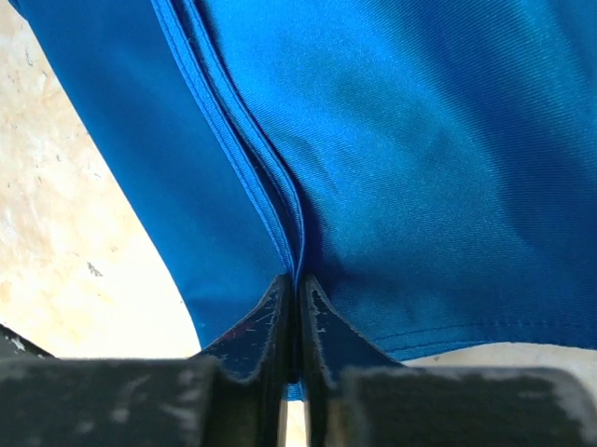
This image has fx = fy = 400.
Would pixel (438, 75) be farther from the viewpoint than pixel (13, 151)?
(a) No
(b) Yes
Answer:
(a)
What's the z-distance of pixel (69, 224) from the camera?
(a) 12.3 cm
(b) 21.2 cm
Answer:
(b)
What distance is pixel (203, 74) from the camera at?
(a) 24.6 cm
(b) 4.7 cm
(c) 8.1 cm
(d) 14.1 cm
Answer:
(d)
Say whether pixel (148, 97) is located less than 9.3 cm from the camera that shot this.
(a) No
(b) Yes
Answer:
(a)
